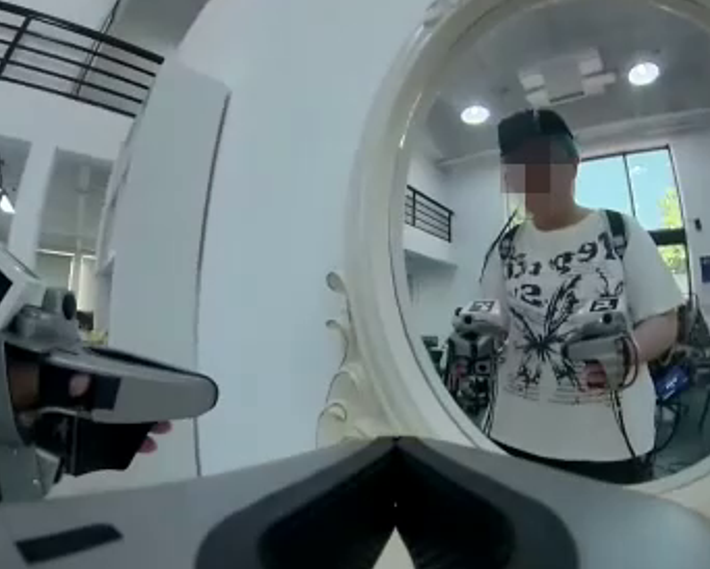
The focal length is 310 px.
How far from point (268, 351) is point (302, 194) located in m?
0.314

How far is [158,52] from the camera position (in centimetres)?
270.6

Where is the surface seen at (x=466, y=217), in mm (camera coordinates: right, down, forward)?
(122, -75, 328)

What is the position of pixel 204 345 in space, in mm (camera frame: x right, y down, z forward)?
(-442, 178, 885)

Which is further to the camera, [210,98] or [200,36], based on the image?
[200,36]

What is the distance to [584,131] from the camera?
0.809ft

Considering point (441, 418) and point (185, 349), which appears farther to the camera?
point (185, 349)

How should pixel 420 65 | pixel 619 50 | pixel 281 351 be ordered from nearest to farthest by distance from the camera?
pixel 619 50 < pixel 420 65 < pixel 281 351

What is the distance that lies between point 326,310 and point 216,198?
2.088ft

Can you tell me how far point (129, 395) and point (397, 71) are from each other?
17.39 inches

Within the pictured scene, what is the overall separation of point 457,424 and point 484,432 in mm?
29

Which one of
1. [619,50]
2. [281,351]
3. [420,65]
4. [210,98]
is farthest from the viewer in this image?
[210,98]

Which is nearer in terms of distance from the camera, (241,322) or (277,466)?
(277,466)

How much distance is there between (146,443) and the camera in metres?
0.191

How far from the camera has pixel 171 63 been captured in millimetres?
854

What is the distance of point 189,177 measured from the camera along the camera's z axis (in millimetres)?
927

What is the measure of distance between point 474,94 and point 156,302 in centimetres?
93.2

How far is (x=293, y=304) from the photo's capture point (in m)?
0.568

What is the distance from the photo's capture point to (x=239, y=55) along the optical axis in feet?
3.349

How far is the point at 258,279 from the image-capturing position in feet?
2.207

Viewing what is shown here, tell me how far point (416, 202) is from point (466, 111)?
130mm

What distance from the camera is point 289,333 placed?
22.53 inches

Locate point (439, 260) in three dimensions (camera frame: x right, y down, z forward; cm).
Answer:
(9.4, -2.7, 34.3)
